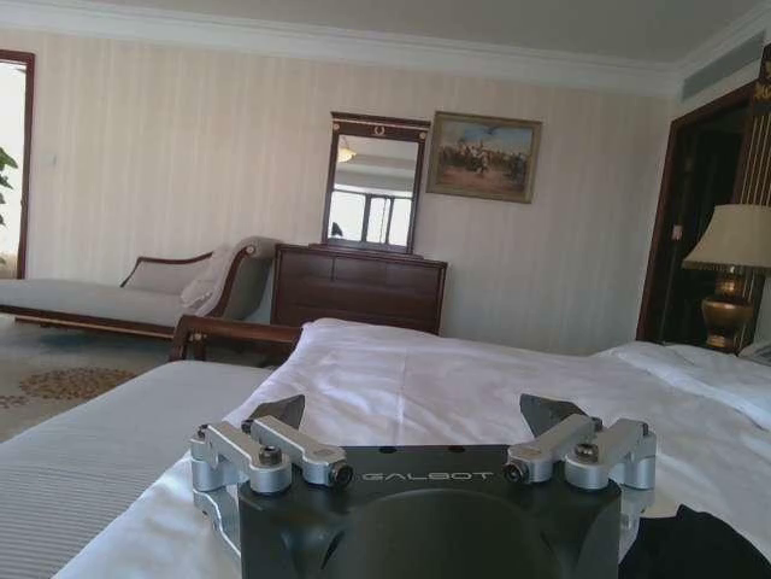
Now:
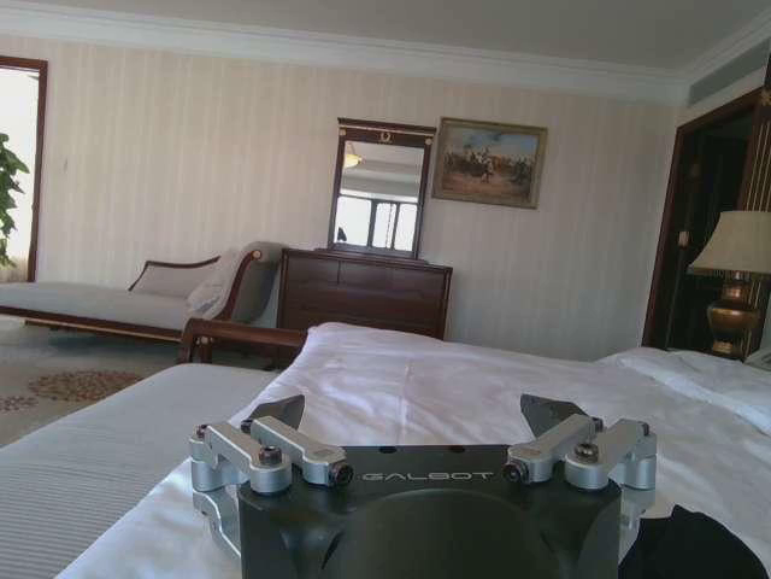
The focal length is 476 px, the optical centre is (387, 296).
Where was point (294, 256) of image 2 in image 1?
[288, 251]
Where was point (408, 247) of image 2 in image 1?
[403, 242]
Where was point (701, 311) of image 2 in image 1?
[695, 305]
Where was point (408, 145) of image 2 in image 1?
[402, 139]
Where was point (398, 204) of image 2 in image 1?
[392, 199]
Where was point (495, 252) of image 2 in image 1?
[490, 247]
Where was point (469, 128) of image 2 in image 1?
[463, 122]
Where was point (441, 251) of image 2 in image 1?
[436, 246]
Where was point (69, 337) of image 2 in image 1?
[60, 334]
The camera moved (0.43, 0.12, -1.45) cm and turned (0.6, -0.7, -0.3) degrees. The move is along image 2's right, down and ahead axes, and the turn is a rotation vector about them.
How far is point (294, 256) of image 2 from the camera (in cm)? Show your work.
Match in image 1: (288, 251)
Lens distortion: small
Without the rotation = (288, 251) rotated by (-0.6, 0.7, 0.3) degrees = (294, 256)
Disparity in x = 294 − 294 = 0 px, too small to triangulate
Depth ≈ 321.2 cm
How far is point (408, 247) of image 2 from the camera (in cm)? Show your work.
Match in image 1: (403, 242)
Lens distortion: small
Without the rotation = (403, 242) rotated by (-0.6, 0.7, 0.3) degrees = (409, 247)
Disparity in x = 409 − 408 = 1 px, too small to triangulate
Depth ≈ 362.3 cm
